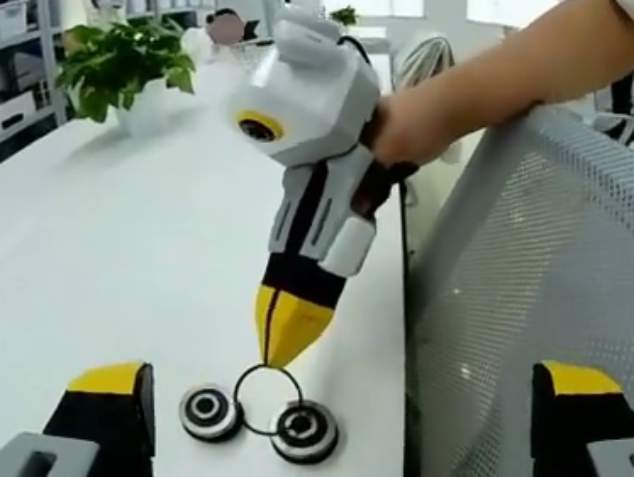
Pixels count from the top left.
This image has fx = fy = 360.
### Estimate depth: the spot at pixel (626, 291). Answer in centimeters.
Depth: 12.7 cm.

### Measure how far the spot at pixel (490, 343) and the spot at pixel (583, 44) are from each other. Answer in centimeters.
22.8 cm

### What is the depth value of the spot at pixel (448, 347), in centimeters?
The spot at pixel (448, 347) sits about 24.8 cm away.

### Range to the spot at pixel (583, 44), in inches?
7.1 in or so.

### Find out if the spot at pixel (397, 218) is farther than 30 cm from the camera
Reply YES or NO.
YES.

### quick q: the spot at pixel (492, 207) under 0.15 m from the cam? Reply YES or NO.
NO.

